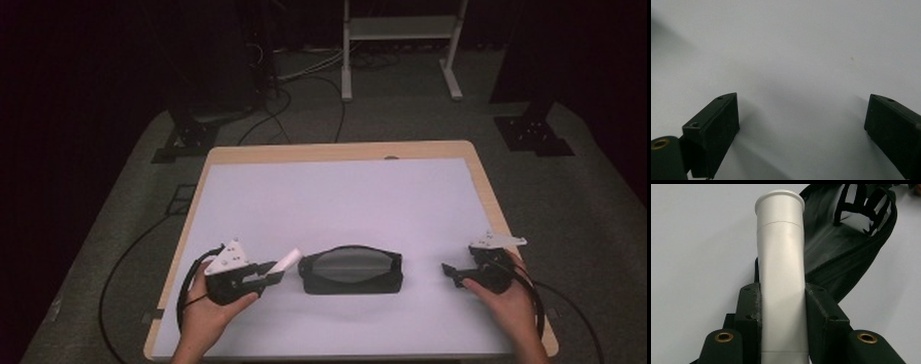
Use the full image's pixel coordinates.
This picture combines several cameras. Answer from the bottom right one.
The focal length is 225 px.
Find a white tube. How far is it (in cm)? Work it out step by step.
Pixel: (781, 272)
Opposite edges: (760, 287), (805, 286)
Span in pixels = √((805 − 760)² + (287 − 286)²) = 45 px
Actual span ≈ 2.1 cm
Depth = focal length × actual span / span in pixels = 225 × 2.1 / 45 = 10.5 cm
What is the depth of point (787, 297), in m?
0.098
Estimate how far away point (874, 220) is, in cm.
28.3
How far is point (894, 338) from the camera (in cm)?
20.7
